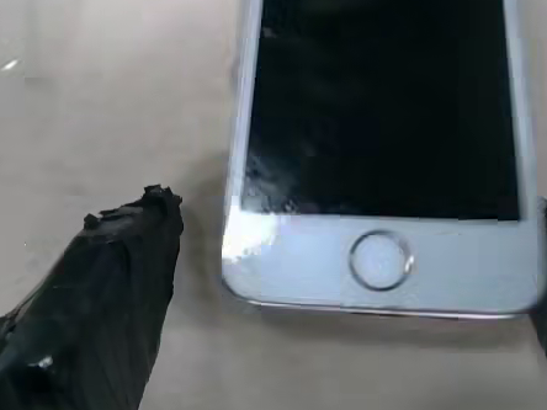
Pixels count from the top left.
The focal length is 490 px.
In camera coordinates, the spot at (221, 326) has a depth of 0.100 m.
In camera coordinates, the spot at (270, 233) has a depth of 0.085 m.
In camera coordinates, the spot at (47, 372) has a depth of 0.059 m.
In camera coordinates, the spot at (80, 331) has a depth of 0.063 m.
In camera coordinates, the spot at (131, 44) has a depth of 0.121 m.
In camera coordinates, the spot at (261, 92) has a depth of 0.092 m.
